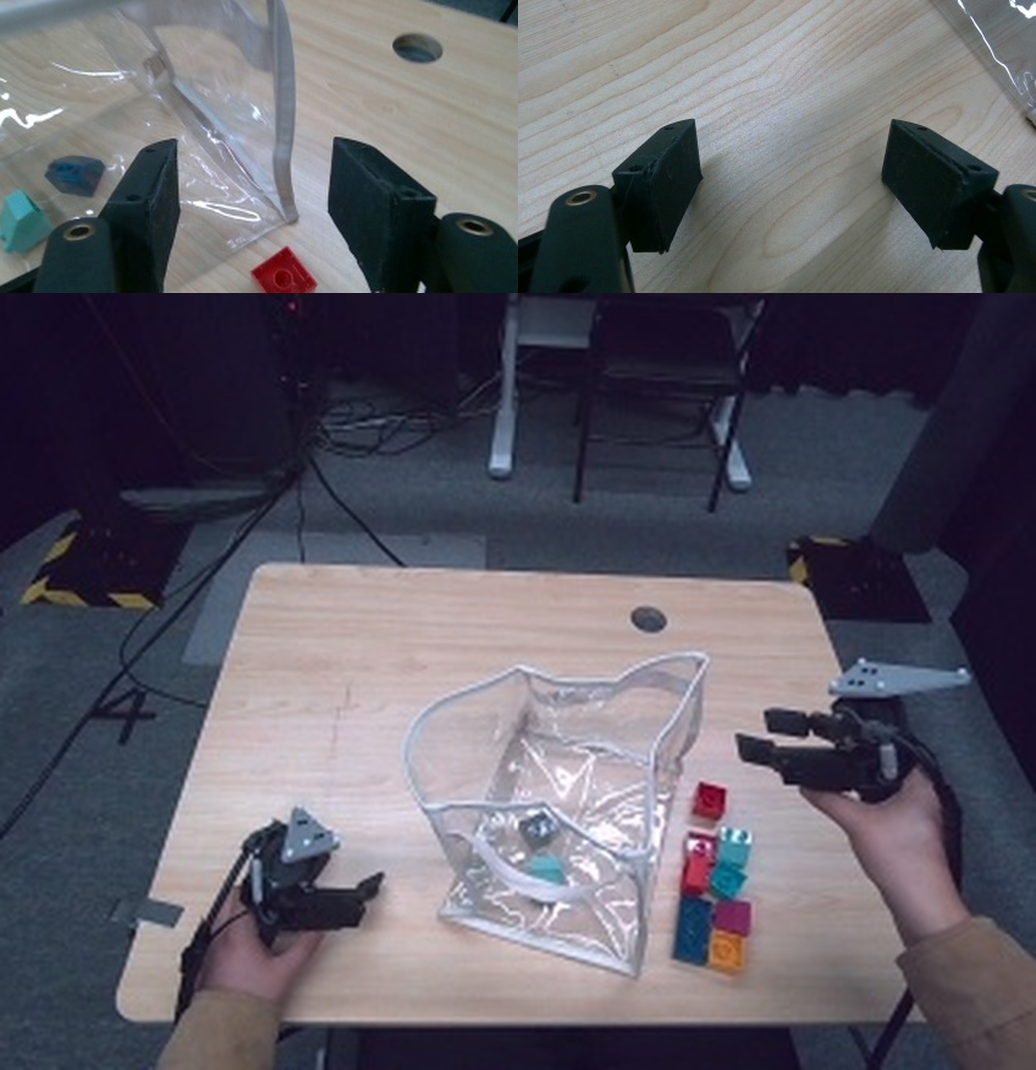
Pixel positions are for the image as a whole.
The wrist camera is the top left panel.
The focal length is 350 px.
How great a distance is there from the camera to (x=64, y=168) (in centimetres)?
27.1

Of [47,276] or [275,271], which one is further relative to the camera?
[275,271]

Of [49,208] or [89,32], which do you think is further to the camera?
[89,32]

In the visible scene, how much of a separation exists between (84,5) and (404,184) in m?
0.108

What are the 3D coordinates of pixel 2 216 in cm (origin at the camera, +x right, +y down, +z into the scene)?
(-20.1, 5.5, 25.5)

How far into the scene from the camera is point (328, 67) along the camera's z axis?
372mm

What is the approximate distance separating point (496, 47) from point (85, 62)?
0.447m

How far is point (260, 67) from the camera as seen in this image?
165 millimetres

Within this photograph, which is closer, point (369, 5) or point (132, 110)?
point (132, 110)

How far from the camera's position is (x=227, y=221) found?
276 millimetres

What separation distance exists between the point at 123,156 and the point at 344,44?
0.263m

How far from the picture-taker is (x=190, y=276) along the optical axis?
0.253 m

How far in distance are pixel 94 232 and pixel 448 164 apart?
30.3 centimetres

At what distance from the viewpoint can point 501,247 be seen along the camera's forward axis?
6.4cm

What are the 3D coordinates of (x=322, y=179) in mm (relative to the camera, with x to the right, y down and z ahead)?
(52, 27, 296)

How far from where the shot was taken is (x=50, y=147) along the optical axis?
1.055ft

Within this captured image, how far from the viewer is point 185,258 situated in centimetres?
26.0

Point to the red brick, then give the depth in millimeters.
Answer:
(282, 278), 235 millimeters
